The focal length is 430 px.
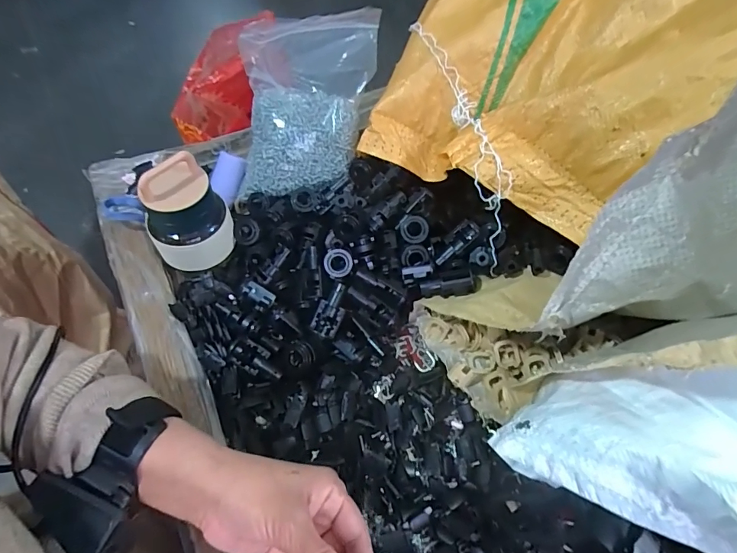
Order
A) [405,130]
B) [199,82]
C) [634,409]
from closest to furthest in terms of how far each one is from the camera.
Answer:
[634,409] < [405,130] < [199,82]

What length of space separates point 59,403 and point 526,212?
0.408m

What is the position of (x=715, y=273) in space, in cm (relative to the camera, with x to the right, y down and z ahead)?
(25.3, -0.2, 31.2)

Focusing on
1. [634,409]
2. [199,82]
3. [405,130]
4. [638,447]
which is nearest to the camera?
[638,447]

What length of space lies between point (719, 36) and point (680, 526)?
1.194 ft

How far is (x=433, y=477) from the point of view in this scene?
355mm

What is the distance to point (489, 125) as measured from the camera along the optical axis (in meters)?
0.419

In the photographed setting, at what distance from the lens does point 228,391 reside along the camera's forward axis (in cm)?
37.9

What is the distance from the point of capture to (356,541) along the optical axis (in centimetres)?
26.4

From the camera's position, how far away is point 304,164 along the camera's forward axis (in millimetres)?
457

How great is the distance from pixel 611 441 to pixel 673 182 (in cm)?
17.6

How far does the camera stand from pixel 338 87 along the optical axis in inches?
18.81

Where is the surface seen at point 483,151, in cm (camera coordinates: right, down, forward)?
(10.8, -11.7, 40.3)

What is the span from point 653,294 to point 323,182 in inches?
12.69

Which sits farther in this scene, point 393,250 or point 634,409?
point 393,250

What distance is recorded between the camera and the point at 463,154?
413 millimetres

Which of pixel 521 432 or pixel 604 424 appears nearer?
pixel 604 424

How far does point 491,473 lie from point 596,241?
0.198 meters

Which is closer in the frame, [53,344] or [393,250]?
[53,344]

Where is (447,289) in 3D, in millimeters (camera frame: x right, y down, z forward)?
(77, 13, 419)

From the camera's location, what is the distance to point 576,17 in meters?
0.423

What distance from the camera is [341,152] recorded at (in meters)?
0.470

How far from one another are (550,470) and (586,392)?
61 mm
